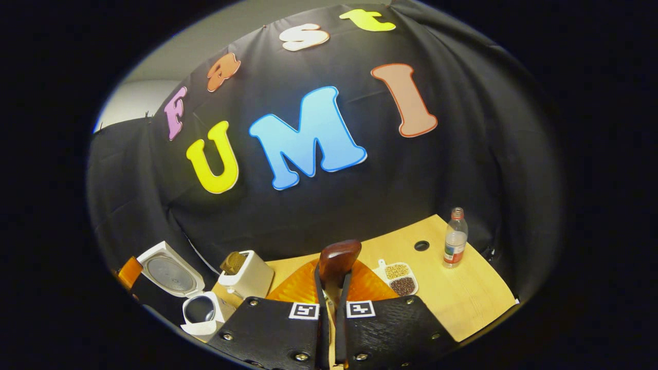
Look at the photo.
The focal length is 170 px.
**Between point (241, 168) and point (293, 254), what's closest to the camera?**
From the camera's viewpoint, the closer of point (241, 168) and point (293, 254) is point (241, 168).

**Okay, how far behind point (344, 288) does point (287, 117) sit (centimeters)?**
The front-to-back separation from point (344, 288) back to point (287, 117) is 38.5 centimetres.

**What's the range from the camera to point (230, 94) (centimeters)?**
The distance from the camera to point (230, 94) is 45.7 centimetres.

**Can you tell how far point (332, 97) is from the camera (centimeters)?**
From the lens, point (332, 97) is about 43.4 centimetres away.

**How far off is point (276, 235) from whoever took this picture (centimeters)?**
The z-distance from the camera to point (276, 235) is 62.4 centimetres.

